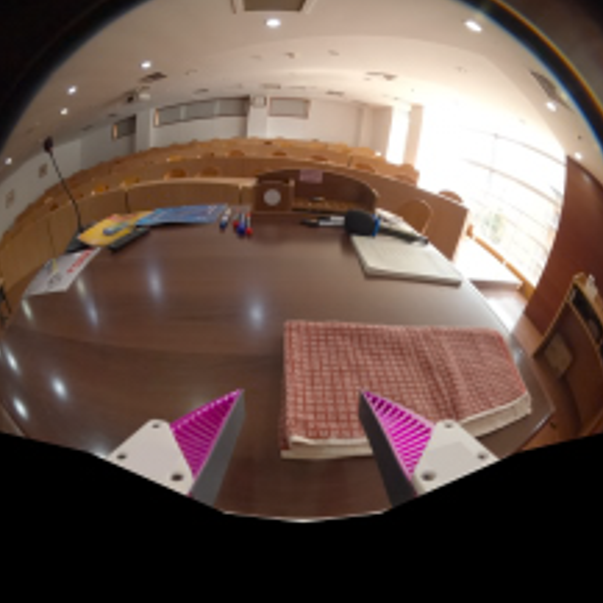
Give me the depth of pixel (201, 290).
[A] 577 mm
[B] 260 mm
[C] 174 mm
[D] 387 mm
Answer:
D
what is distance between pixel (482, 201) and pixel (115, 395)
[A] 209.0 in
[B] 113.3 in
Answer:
A
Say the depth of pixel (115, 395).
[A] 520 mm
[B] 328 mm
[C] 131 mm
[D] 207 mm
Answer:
D
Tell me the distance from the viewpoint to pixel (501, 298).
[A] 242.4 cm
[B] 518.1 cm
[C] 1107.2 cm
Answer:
A
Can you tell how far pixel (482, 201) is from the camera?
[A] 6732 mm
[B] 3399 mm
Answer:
B
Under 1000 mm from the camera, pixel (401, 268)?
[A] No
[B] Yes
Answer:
B
